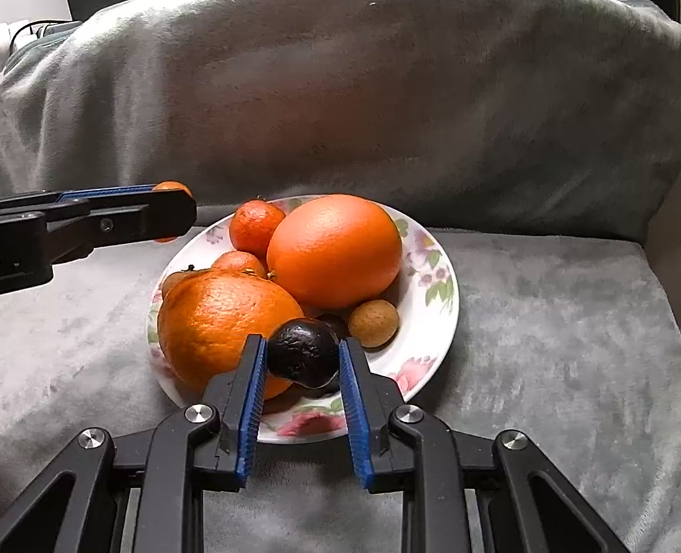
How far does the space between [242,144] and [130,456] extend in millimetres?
228

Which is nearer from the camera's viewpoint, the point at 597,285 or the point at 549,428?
the point at 549,428

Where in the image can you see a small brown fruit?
(372, 323)

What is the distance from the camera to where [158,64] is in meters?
0.190

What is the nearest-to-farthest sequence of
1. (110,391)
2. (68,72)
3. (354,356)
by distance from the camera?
(354,356)
(110,391)
(68,72)

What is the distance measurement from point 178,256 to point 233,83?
0.124 metres

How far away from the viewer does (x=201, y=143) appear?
0.240 m

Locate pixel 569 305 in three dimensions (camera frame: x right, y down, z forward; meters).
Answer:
(0.152, 0.021, 0.198)

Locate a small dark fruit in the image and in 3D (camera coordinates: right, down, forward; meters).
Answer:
(304,354), at (-0.012, 0.026, 0.117)

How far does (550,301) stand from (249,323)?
18.6cm

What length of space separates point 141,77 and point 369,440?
27.4 cm

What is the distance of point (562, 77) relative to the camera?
0.549 feet

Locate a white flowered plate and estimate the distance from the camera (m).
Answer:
(434, 290), 0.190 m

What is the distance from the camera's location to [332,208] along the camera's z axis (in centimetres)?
18.3

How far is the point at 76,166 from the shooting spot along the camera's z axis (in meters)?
0.268

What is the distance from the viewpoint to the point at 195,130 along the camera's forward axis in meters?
0.230

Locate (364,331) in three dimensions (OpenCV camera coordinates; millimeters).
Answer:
(13, 28, 182)

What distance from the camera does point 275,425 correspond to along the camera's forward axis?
141 millimetres

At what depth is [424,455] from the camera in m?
0.068

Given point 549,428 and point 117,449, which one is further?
point 549,428
